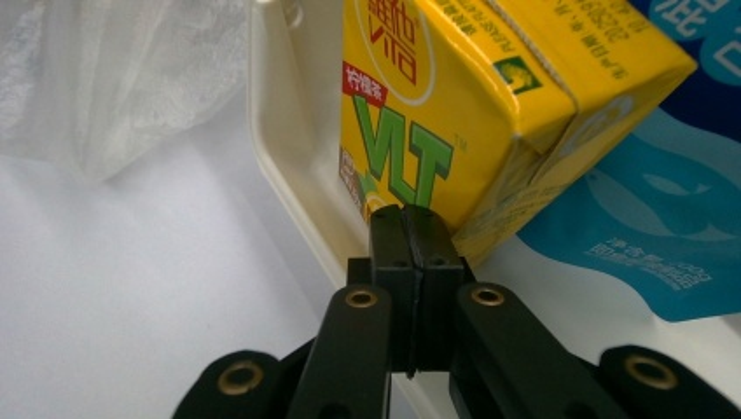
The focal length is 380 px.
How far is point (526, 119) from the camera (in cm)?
6.1
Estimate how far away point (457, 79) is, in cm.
6.9
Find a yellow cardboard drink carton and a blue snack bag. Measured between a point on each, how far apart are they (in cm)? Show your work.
Yellow cardboard drink carton: at (497, 89), depth ~ 6.3 cm
Blue snack bag: at (642, 224), depth ~ 11.9 cm
Difference across the image ~ 6.9 cm
Depth difference = 11.9 - 6.3 = 5.6 cm
Total distance = sqrt(difference across the image**2 + depth difference**2) = sqrt(6.9**2 + 5.6**2) = 8.9 cm
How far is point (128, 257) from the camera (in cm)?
15.2
